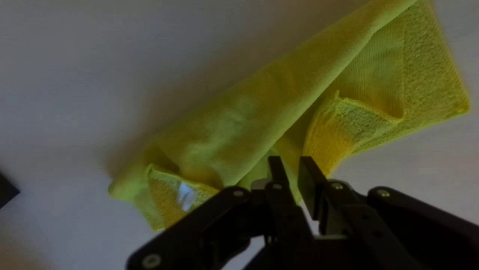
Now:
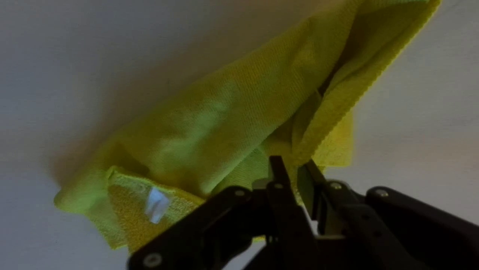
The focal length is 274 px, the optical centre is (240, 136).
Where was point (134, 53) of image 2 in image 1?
[178, 61]
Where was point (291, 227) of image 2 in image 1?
on the gripper
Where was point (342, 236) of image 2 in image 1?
on the gripper
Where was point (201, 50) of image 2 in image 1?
[233, 57]
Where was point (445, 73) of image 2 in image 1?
[465, 72]
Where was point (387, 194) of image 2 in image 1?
on the gripper
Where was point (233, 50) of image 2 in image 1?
[261, 56]
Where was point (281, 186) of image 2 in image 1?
on the gripper
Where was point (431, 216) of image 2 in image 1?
on the gripper
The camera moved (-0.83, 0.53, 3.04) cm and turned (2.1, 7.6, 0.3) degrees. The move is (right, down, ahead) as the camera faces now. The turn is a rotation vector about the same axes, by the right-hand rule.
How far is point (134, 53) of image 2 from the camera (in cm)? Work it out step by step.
Same point in image 1: (178, 61)
Lens distortion: small
Corrected for the turn = (178, 61) rotated by (-2.1, -7.6, -0.3) degrees = (139, 69)
Parallax in y = 69 − 53 = 16 px
Pixels from centre = 69 − 136 = -67 px
Depth = (focal length × move down − pixels from centre × move ahead) ÷ parallax = (274 × 0.53 − (-67) × 3.04) ÷ 16 = (145.22 − (-203.68)) ÷ 16 = 348.9 ÷ 16 = 21.8 cm
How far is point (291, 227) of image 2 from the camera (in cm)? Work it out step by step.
Same point in image 1: it moves with the camera, so can't triangulate
Estimated depth ≈ 9.2 cm
